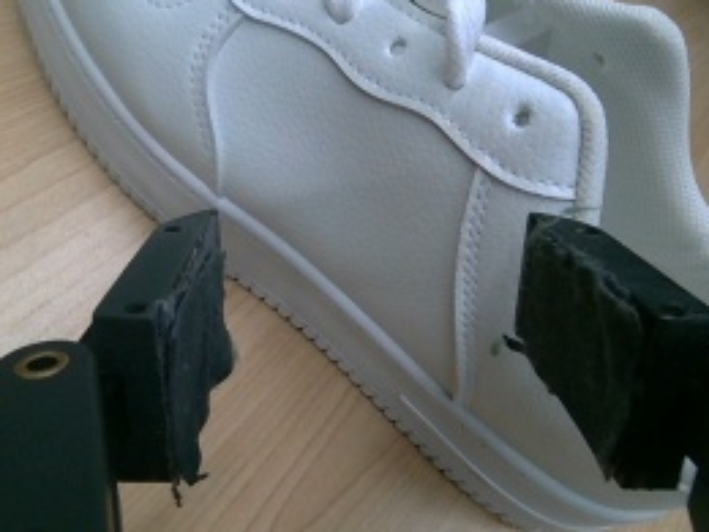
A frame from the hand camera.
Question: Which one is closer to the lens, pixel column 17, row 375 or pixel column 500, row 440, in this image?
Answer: Pixel column 17, row 375

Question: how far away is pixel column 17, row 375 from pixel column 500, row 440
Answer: 125 millimetres

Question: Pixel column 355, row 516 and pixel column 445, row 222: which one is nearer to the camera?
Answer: Pixel column 445, row 222

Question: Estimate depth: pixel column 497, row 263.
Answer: 128 millimetres

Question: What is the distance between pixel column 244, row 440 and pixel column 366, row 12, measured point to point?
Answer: 117 millimetres

